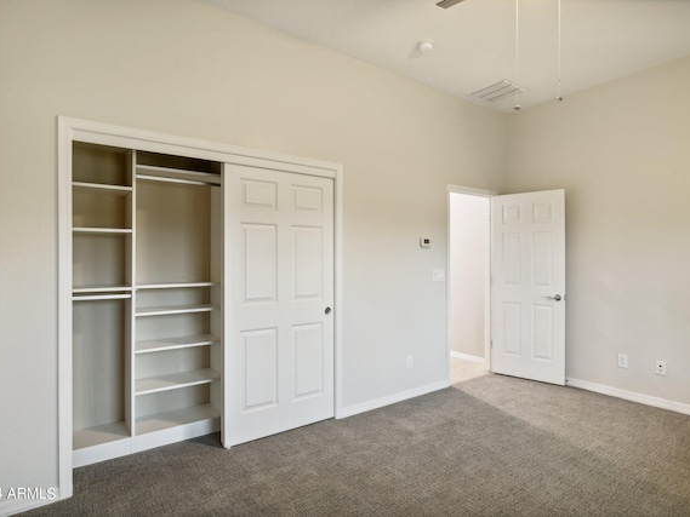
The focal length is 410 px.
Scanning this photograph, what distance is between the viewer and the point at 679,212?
3.56 m

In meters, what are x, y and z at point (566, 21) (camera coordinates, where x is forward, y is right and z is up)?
(2.97, 1.63, 1.74)

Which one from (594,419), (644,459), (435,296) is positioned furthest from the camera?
(435,296)

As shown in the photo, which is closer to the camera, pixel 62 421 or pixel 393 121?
pixel 62 421

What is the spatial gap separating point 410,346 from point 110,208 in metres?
2.82

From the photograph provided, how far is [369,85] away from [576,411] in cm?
343

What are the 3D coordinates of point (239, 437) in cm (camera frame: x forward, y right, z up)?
(301, -76, -130)

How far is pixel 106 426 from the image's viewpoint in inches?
118

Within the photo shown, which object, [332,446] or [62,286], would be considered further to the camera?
[332,446]

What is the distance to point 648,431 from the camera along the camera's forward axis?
315cm

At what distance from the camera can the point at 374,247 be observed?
3740mm

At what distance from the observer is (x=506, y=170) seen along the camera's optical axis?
4946mm

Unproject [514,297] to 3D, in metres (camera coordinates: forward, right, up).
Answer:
(4.60, 1.92, -0.44)

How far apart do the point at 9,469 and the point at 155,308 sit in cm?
128

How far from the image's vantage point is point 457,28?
10.2 feet

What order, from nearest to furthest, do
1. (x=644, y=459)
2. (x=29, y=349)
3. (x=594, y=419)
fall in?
(x=29, y=349), (x=644, y=459), (x=594, y=419)

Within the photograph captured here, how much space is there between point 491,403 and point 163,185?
3429mm

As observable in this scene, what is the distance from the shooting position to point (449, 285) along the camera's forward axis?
172 inches

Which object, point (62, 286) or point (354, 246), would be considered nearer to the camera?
point (62, 286)

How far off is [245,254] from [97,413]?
5.10 feet

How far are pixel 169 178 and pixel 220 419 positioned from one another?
1.88m

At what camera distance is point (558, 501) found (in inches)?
88.7

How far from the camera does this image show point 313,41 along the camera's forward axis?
11.0 feet
